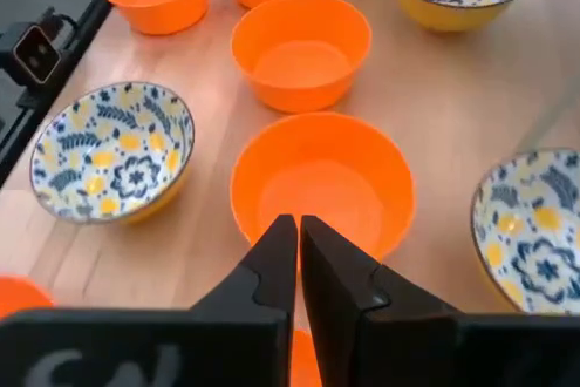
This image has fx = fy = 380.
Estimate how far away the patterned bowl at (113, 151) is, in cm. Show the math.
Real size: about 10.7 cm
Edge pixels: (112, 85), (112, 219)
Size in the image = 219 - 85 = 134 px
Distance = focal length * real size / size in the image = 380 * 10.7 / 134 = 30.3 cm
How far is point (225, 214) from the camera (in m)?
0.297
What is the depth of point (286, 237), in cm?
8.8
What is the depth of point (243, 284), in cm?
6.6
